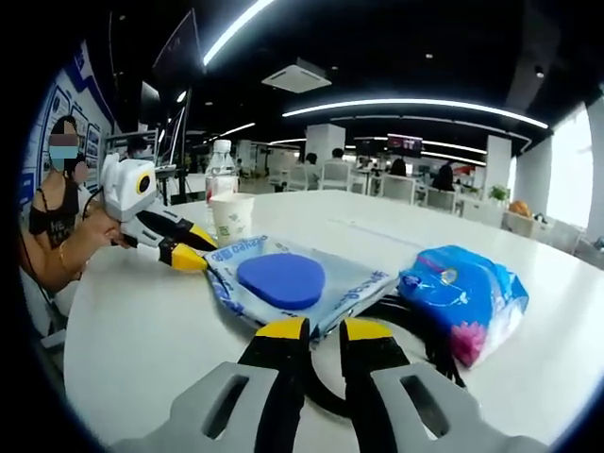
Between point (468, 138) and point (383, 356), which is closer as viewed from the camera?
point (383, 356)

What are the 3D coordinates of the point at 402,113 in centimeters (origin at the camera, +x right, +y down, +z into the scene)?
(195.0, -278.4, 394.8)

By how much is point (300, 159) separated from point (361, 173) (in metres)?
2.02

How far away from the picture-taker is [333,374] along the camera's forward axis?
0.386ft

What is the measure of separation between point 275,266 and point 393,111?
5025 mm

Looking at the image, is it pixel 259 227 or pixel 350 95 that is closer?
pixel 259 227

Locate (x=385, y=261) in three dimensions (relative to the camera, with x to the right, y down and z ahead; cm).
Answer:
(10.3, 5.2, 30.8)

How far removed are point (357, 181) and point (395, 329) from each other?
363.4cm

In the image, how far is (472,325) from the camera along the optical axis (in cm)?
11.7

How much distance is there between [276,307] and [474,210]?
120.62 inches

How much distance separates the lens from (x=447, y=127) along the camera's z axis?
3709mm

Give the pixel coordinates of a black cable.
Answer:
(415, 330)

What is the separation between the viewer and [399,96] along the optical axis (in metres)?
3.20

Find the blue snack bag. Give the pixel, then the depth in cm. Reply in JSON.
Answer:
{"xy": [458, 293], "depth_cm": 15.2}

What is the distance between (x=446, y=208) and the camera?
2.29 meters

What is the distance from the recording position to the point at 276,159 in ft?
16.48

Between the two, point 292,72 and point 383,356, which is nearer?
point 383,356

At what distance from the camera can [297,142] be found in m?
5.04

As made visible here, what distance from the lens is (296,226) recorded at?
45.7cm
